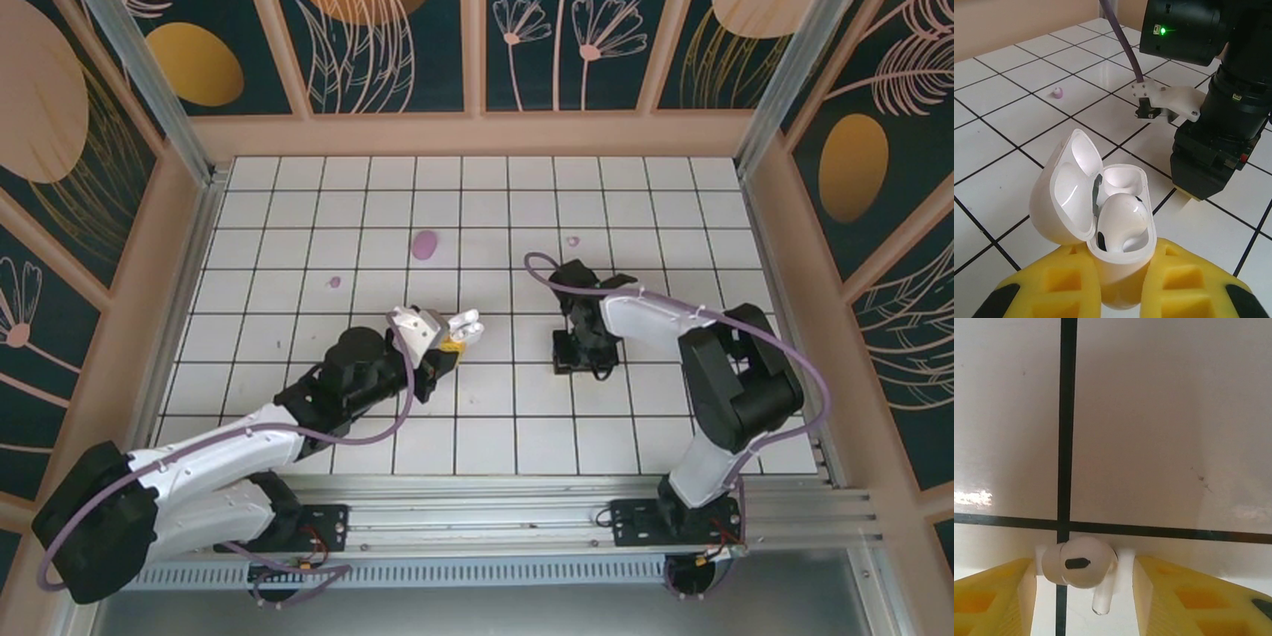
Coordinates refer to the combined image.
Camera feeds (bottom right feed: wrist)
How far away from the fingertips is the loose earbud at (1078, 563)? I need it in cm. Something like 1.4 cm.
